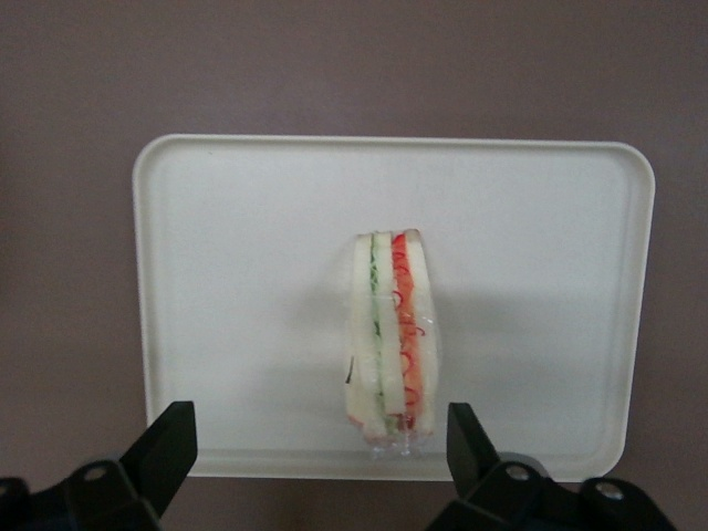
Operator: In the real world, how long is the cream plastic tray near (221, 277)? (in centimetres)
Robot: 38.6cm.
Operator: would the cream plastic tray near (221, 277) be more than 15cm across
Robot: Yep.
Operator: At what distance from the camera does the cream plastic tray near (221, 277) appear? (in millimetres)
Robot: 328mm.
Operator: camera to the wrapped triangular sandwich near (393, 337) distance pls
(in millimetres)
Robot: 261mm.
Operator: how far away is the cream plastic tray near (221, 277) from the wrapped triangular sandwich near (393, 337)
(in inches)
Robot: 5.8in.
